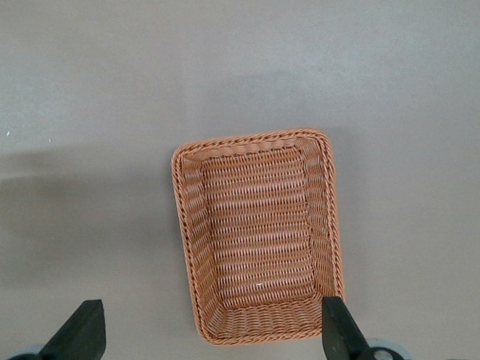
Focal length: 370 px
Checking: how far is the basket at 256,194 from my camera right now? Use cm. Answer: 62.2 cm
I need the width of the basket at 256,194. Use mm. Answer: 243 mm
